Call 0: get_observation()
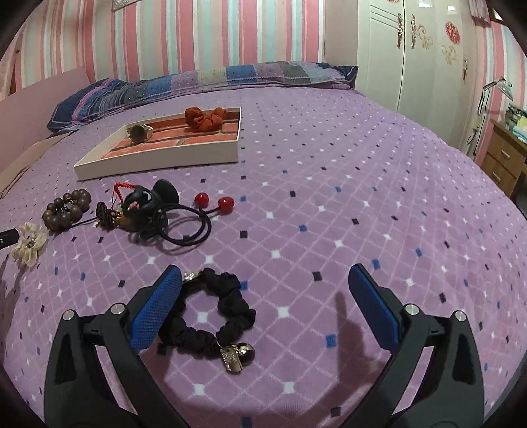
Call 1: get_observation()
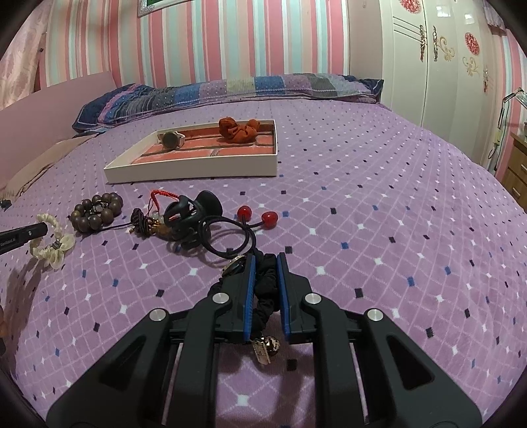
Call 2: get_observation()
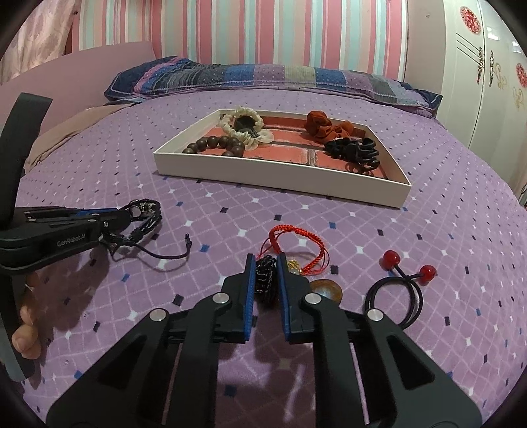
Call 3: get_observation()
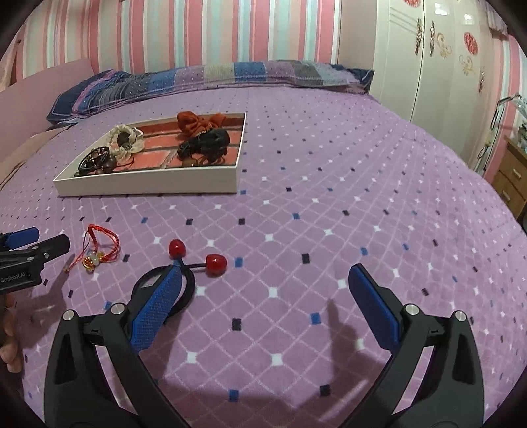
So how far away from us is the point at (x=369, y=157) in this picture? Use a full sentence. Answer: The point at (x=369, y=157) sits 32 centimetres from the camera.
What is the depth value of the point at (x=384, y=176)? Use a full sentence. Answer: In camera coordinates, the point at (x=384, y=176) has a depth of 27 centimetres.
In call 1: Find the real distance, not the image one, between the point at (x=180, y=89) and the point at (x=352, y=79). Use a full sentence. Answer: The 3D distance between the point at (x=180, y=89) and the point at (x=352, y=79) comes to 124 centimetres.
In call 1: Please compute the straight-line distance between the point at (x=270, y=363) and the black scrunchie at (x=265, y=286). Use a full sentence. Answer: The Euclidean distance from the point at (x=270, y=363) to the black scrunchie at (x=265, y=286) measures 6 centimetres.
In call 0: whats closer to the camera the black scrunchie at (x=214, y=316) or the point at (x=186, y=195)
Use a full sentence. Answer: Looking at the black scrunchie at (x=214, y=316) and the point at (x=186, y=195), the camera sits closer to the black scrunchie at (x=214, y=316).
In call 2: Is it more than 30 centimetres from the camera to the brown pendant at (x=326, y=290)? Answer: no
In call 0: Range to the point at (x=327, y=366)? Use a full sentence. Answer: The distance from the camera to the point at (x=327, y=366) is 9 centimetres.
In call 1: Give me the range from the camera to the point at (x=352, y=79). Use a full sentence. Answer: Seen from the camera, the point at (x=352, y=79) lies at a depth of 122 centimetres.
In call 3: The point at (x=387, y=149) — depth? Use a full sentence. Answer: The distance from the camera to the point at (x=387, y=149) comes out to 35 centimetres.
